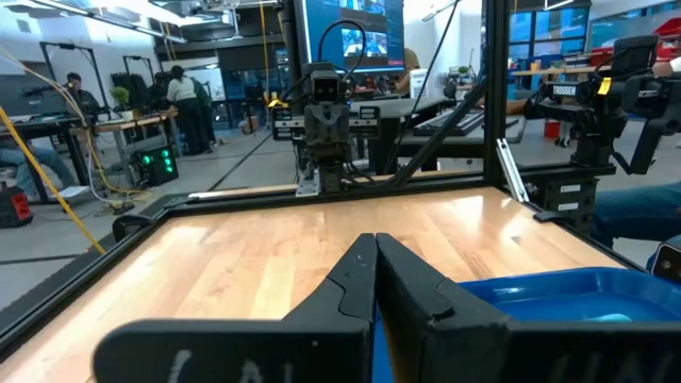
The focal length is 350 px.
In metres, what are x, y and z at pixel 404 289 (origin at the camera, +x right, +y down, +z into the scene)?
(0.013, 0.020, 0.072)

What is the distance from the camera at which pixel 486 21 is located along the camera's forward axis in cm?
69.3

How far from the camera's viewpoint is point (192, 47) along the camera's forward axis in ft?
17.61

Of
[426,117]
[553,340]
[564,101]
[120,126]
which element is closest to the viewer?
[553,340]

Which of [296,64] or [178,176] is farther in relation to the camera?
[178,176]

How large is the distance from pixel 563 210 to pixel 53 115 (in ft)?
16.13

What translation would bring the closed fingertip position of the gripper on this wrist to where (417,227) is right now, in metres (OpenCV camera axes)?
(0.121, 0.038, 0.498)

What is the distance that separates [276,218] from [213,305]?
0.29m

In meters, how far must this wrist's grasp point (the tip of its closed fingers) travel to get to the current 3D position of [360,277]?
0.04

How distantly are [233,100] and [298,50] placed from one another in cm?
492.1

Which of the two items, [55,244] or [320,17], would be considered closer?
[320,17]

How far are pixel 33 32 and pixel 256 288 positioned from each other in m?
5.79

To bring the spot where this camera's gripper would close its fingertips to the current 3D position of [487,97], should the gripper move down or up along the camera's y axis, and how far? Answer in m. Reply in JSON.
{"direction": "up", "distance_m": 0.226}

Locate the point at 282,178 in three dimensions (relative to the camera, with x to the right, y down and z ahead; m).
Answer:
(-0.670, -0.181, 3.800)

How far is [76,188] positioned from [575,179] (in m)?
4.86

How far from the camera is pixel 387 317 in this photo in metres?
0.09

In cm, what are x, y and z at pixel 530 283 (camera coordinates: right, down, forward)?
(21.6, 10.2, 39.4)

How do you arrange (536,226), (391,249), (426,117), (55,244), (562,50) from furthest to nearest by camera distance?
(562,50), (55,244), (426,117), (536,226), (391,249)

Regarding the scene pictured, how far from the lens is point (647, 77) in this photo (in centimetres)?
51.2

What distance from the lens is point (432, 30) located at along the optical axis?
13.259 feet

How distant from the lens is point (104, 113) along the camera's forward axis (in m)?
4.46

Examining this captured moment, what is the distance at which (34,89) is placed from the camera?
365.5cm

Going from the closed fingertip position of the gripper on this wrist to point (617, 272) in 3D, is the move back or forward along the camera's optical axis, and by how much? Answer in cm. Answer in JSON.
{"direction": "forward", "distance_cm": 27.5}

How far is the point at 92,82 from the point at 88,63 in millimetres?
263

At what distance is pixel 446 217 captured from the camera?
0.64 m

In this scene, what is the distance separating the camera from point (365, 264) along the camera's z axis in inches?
3.23

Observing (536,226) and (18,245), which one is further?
(18,245)
